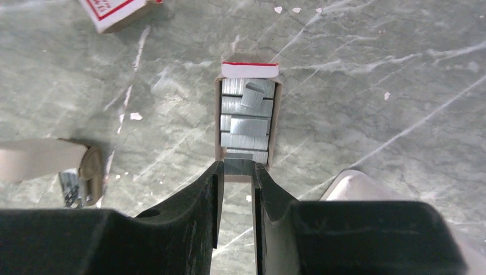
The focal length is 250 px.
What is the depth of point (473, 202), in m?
0.211
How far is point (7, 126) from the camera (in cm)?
18.8
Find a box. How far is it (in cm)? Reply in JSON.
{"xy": [235, 70], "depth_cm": 14.7}
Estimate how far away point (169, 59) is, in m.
0.163
